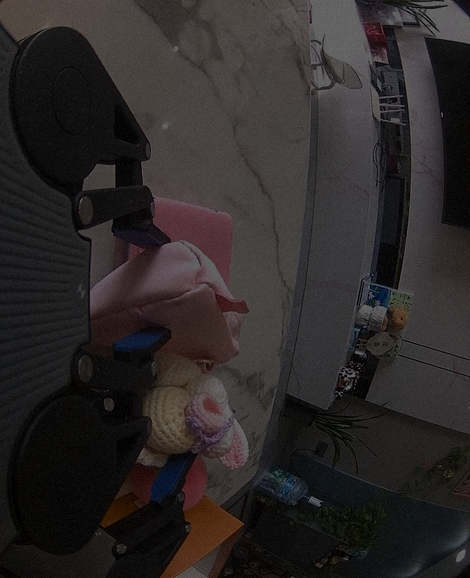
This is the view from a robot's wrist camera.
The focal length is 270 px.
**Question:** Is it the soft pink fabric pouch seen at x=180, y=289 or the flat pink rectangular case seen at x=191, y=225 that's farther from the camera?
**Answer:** The flat pink rectangular case

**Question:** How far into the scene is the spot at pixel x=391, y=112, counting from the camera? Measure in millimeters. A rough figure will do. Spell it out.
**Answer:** One thousand forty-two millimetres

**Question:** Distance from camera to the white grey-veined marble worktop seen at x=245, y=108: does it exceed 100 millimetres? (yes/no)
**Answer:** Yes

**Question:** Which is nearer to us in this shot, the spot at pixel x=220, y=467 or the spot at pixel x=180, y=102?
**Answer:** The spot at pixel x=180, y=102

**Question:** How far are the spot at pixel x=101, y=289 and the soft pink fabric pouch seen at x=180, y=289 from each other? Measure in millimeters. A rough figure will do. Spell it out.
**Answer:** Forty-seven millimetres

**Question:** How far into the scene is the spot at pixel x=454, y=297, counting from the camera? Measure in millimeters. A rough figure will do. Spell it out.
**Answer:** One thousand eighty-seven millimetres

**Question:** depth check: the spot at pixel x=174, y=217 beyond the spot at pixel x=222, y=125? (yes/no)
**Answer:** No

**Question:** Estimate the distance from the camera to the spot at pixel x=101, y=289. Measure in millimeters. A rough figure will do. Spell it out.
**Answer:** One hundred thirty-two millimetres

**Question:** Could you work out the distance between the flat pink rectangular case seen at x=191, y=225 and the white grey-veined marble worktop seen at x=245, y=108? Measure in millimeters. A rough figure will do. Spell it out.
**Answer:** One hundred fifty-three millimetres

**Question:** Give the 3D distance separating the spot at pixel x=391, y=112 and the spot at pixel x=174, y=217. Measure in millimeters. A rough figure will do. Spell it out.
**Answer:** One thousand five hundred seventy-nine millimetres

